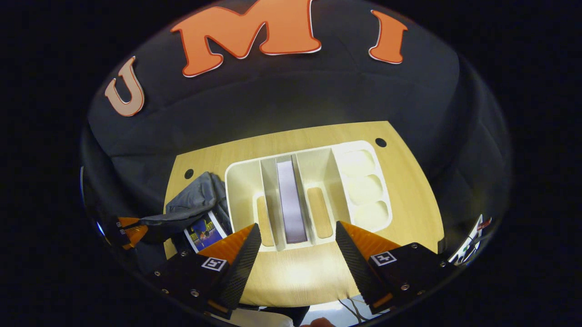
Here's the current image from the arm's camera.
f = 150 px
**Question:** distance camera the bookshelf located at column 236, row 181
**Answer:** About 35.4cm

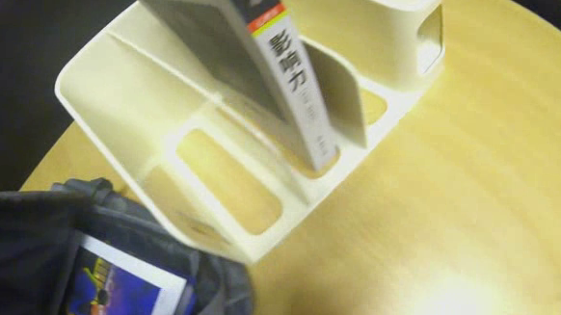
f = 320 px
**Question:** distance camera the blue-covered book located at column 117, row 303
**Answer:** About 26.0cm

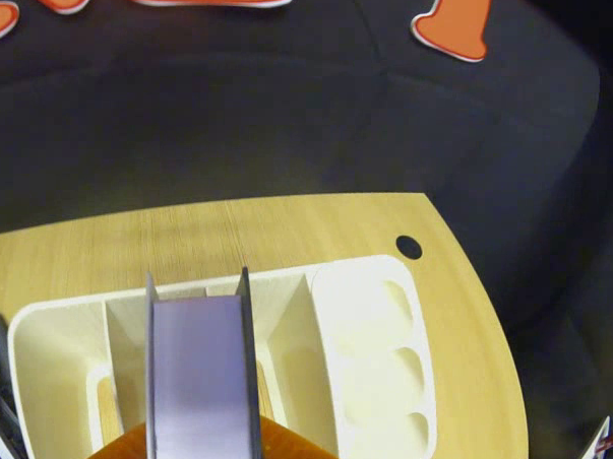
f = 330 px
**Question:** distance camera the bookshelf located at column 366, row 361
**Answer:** About 25.4cm

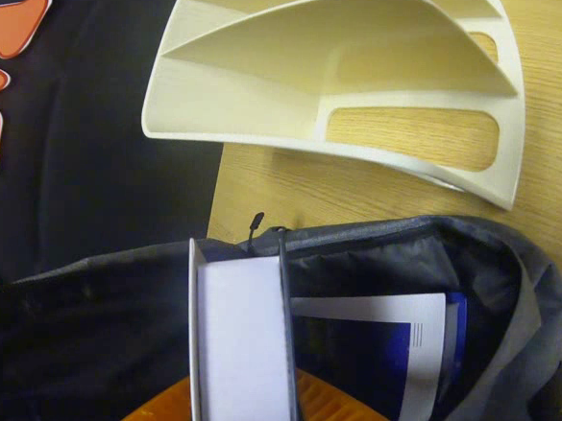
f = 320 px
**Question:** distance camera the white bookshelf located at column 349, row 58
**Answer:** About 20.7cm

